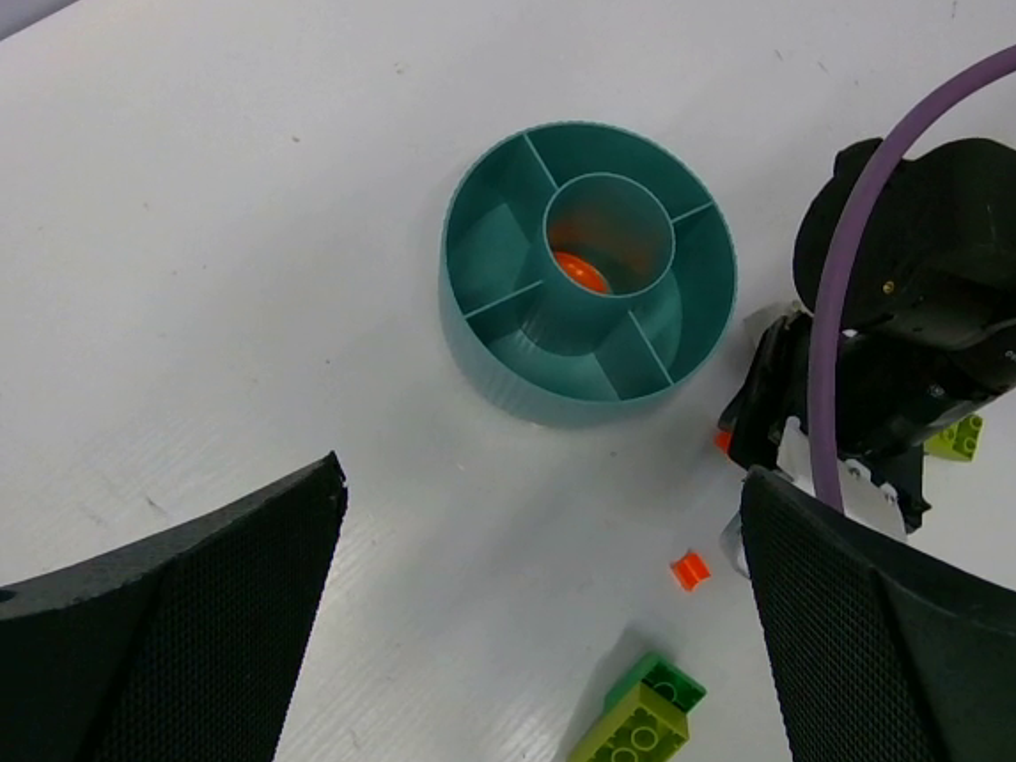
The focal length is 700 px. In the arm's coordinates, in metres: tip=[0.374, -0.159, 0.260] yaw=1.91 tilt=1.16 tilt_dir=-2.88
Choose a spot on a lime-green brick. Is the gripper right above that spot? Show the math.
Lime-green brick: at (625, 745)
Where the gripper would land: (468, 543)
Offset right in the picture ≈ 0.082 m
Offset up in the picture ≈ -0.099 m
Picture right, in the arm's axes = (cos(yaw), sin(yaw)) = (cos(1.91), sin(1.91)) = (-0.333, 0.943)
Picture up, in the arm's axes = (-sin(yaw), cos(yaw)) = (-0.943, -0.333)
Move = offset right · picture right + offset up · picture up = 0.082 · (-0.333, 0.943) + (-0.099) · (-0.943, -0.333) = (0.066, 0.110) m
Goal = tip + move = (0.374, -0.159) + (0.066, 0.110) = (0.440, -0.049) m
Distance to move = √(0.066² + 0.110²) = 0.128 m
Lined up (within 0.02 m)? 0.128 ≥ 0.02, so no
